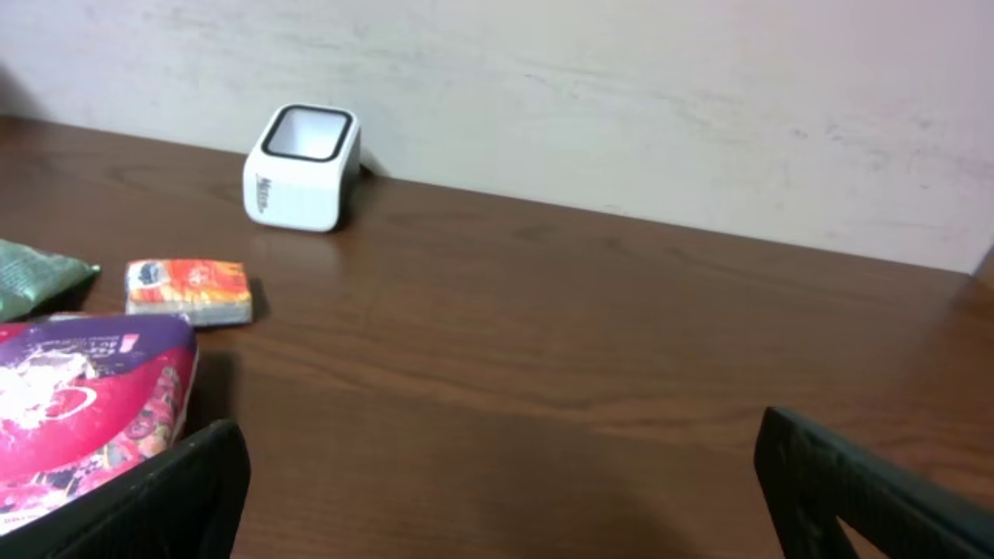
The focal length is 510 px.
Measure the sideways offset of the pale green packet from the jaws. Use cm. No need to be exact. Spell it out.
left: twenty-nine centimetres
